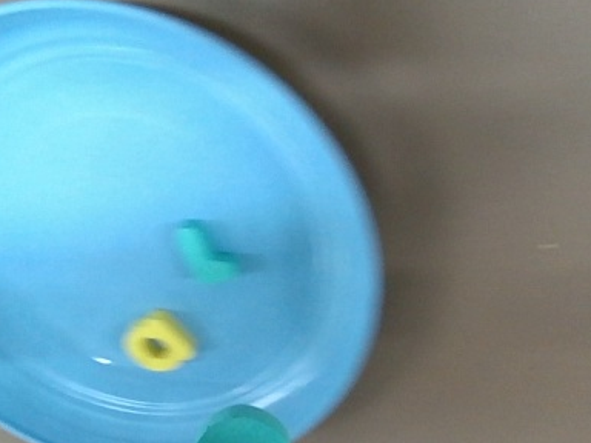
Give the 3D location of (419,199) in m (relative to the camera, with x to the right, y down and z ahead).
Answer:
(0.044, -0.008, 0.219)

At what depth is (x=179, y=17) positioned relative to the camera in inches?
7.87

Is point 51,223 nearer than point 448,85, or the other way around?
point 448,85

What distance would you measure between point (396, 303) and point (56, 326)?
0.476ft

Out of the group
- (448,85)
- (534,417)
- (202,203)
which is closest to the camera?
(448,85)

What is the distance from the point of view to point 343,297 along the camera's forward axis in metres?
0.220

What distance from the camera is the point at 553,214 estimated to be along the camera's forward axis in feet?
0.712

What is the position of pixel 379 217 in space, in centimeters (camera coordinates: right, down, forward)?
(3.1, -0.1, 22.3)

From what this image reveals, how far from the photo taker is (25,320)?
25.1 centimetres

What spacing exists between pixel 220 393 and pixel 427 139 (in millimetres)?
136

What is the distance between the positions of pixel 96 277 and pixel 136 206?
38 millimetres

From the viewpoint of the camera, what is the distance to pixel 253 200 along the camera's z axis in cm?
21.8

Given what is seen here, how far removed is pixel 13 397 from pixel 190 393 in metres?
0.080

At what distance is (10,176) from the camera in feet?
0.736

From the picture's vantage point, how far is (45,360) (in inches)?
10.12

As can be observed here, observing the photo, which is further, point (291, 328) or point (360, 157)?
point (291, 328)

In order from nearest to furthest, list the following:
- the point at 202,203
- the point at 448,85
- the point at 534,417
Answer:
the point at 448,85
the point at 202,203
the point at 534,417

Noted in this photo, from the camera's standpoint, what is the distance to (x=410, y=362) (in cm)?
24.9

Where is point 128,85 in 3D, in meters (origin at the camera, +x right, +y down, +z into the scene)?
(-0.057, -0.046, 0.204)

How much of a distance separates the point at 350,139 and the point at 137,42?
77 millimetres

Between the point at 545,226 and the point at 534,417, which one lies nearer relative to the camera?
the point at 545,226

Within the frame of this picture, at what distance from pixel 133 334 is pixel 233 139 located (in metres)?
0.097

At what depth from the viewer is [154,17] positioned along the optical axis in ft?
0.569
